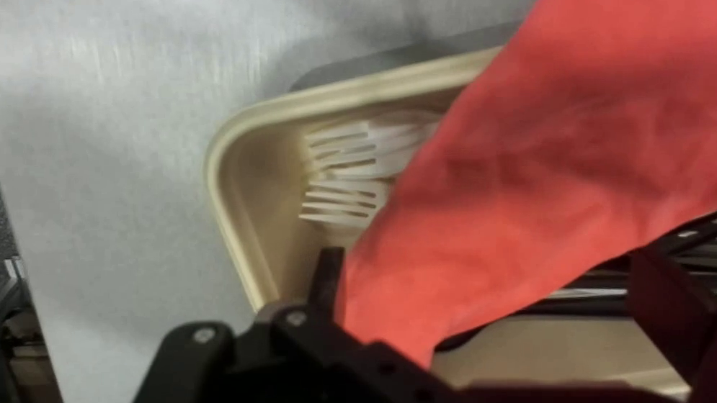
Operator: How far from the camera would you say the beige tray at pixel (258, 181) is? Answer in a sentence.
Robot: The depth of the beige tray at pixel (258, 181) is 7.2 inches.
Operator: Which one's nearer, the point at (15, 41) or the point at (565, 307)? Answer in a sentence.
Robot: Of the point at (15, 41) and the point at (565, 307), the lower depth value goes to the point at (15, 41).
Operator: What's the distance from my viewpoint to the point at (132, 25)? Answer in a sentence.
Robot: The camera sees the point at (132, 25) at a depth of 7.7 inches.
